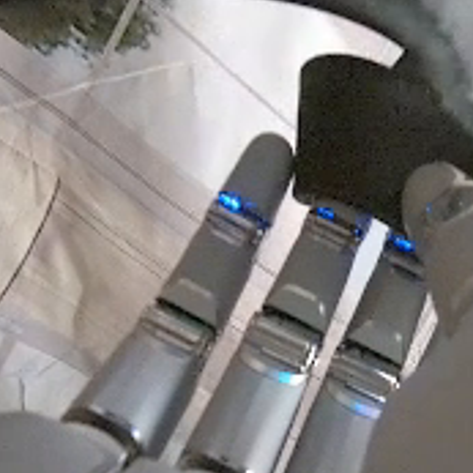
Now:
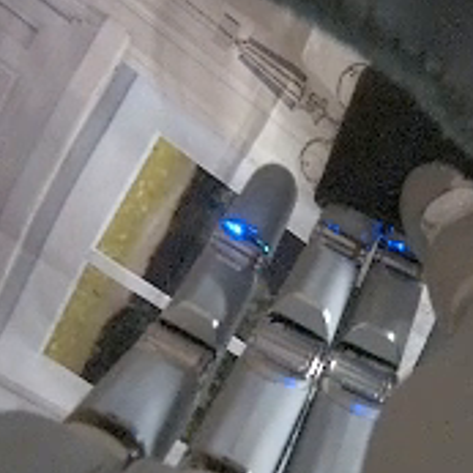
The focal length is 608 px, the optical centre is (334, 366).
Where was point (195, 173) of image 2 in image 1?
out of view
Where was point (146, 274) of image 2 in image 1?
out of view
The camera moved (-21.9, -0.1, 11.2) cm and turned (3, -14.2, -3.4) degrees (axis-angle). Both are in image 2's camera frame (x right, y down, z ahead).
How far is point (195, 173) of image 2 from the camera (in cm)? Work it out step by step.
Same point in image 1: out of view, so can't triangulate
Estimated depth: about 40.5 cm
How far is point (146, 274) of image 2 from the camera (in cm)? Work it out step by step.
Same point in image 1: out of view, so can't triangulate
Estimated depth: about 41.6 cm
